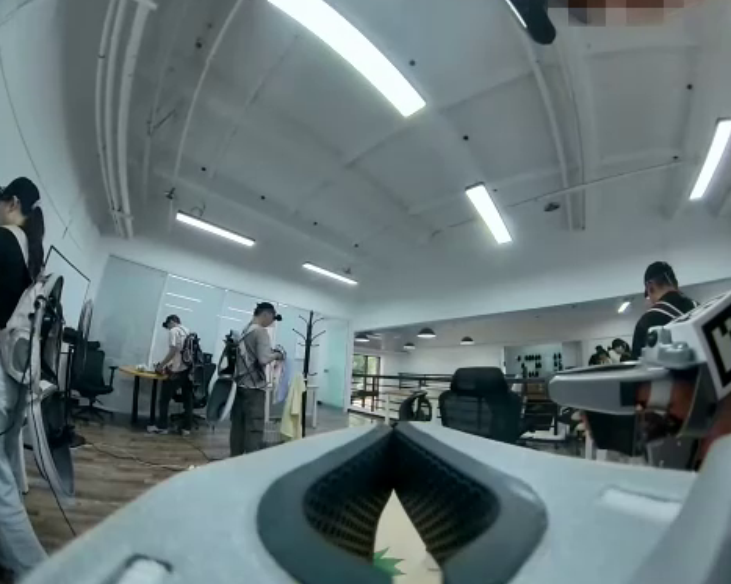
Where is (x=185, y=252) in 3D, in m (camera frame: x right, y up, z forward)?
(-3.214, 0.724, 3.753)

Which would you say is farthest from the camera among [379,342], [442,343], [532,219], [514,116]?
[379,342]

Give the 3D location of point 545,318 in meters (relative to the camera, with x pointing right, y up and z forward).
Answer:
(3.624, -0.504, 3.968)

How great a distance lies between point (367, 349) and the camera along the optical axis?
19.056 ft

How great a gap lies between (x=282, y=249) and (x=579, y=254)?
18.616 feet

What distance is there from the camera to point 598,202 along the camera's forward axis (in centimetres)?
246.2

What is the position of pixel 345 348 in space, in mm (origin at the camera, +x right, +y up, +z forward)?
(-492, -1321, 5476)

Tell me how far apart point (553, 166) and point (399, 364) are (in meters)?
4.86

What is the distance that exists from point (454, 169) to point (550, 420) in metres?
3.97

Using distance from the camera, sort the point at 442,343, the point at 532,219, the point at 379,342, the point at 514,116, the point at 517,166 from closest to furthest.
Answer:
the point at 514,116
the point at 517,166
the point at 532,219
the point at 442,343
the point at 379,342

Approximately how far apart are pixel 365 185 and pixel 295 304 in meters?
2.94

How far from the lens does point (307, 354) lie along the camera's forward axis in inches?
98.58

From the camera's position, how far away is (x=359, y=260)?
205.80 inches

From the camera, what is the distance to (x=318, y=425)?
3.95m

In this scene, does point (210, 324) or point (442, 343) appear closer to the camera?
point (210, 324)

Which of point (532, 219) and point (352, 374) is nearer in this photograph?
point (532, 219)

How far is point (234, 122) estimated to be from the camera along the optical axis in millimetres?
2406

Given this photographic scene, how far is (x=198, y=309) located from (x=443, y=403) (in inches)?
166.42

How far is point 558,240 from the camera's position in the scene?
324.5 cm

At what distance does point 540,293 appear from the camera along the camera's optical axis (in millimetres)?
3293

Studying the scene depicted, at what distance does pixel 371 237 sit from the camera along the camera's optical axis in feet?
15.47

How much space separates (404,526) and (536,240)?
14.843 ft
